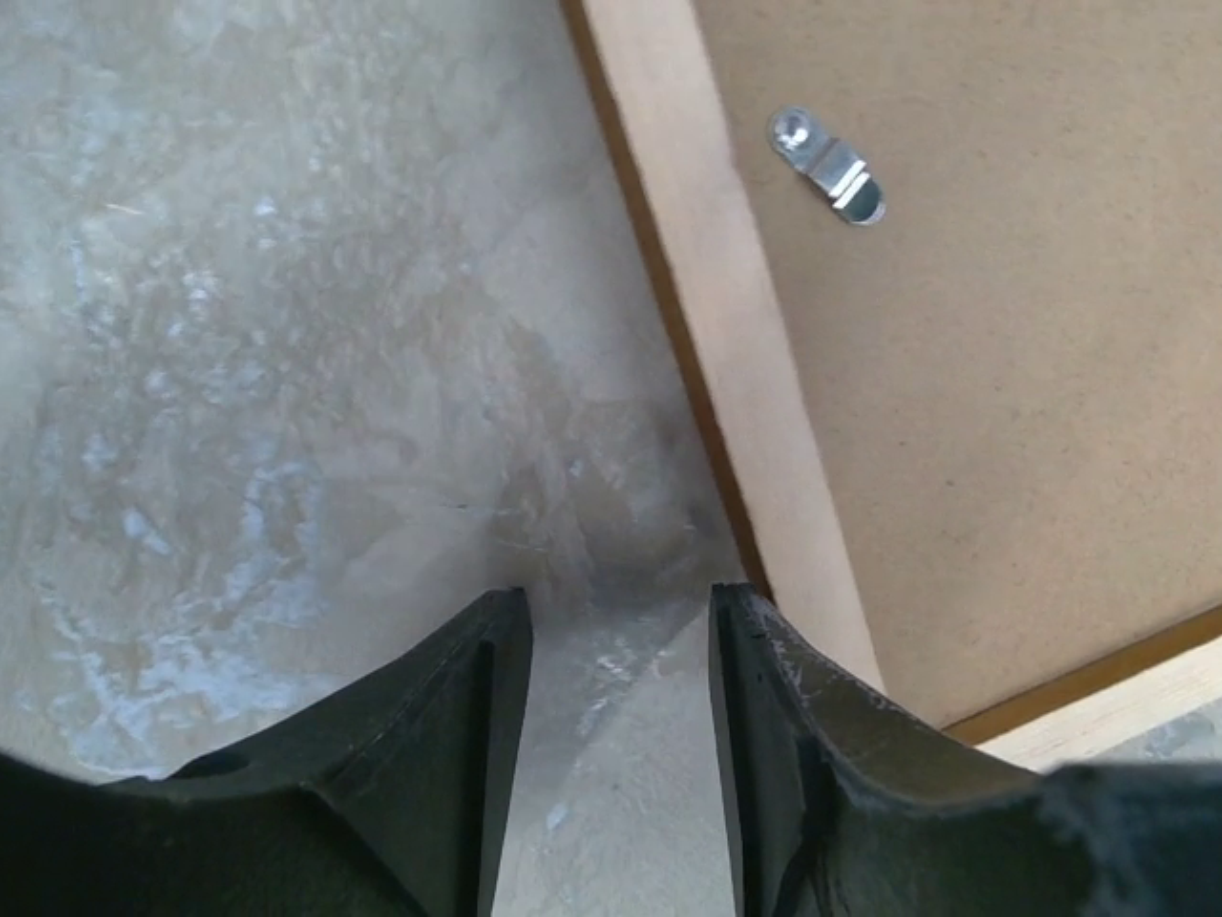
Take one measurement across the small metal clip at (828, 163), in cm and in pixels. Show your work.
Real size ≈ 2.5 cm
Opposite edges: (778, 113), (882, 217)
Apparent size = √((882 - 778)² + (217 - 113)²) = 147 px
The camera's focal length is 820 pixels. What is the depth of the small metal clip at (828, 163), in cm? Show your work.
Depth = focal length × real size / apparent size = 820 × 2.5 / 147 = 13.9 cm
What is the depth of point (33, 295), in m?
0.122
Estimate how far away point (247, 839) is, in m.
0.048
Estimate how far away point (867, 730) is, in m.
0.081
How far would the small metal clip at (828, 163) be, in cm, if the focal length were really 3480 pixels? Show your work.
Depth = focal length × real size / apparent size = 3480 × 2.5 / 147 = 59.2 cm
